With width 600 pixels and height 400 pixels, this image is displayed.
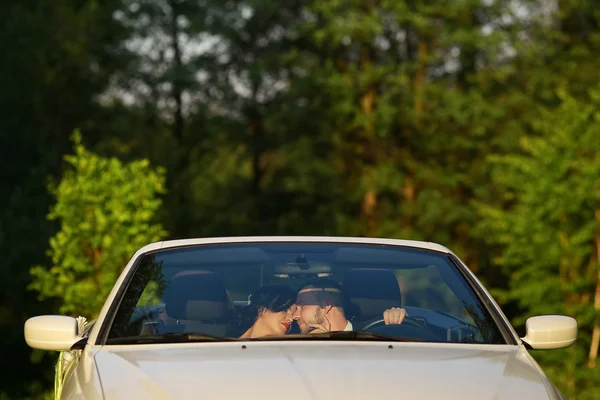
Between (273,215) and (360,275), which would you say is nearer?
(360,275)

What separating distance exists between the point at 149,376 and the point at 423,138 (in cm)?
5541

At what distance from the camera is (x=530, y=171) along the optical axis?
4149cm

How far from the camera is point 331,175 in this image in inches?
2524

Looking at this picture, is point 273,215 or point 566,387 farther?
point 273,215

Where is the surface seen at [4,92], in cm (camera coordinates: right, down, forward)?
(-832, -303, 5724)

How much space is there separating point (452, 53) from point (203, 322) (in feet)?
181

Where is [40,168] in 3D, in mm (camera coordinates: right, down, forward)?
(-7229, -878, 56621)

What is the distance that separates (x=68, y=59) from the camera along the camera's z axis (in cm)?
5739

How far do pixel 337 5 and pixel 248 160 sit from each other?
11338mm

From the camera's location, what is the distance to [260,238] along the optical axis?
830cm

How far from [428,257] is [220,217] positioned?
57152 mm

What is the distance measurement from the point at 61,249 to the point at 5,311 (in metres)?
25.9

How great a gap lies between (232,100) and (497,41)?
1159 centimetres

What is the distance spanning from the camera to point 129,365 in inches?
246

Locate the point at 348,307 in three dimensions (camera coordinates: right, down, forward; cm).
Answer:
(18, 40, 765)

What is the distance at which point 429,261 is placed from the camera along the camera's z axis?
7994 mm

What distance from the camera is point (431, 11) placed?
58.7 metres

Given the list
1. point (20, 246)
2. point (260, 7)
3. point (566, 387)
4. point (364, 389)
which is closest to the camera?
point (364, 389)

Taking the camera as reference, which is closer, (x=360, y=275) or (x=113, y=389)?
(x=113, y=389)

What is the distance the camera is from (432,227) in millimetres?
60775

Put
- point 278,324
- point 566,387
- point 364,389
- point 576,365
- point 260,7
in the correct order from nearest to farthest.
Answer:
point 364,389 < point 278,324 < point 566,387 < point 576,365 < point 260,7

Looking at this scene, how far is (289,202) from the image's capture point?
67.8 m
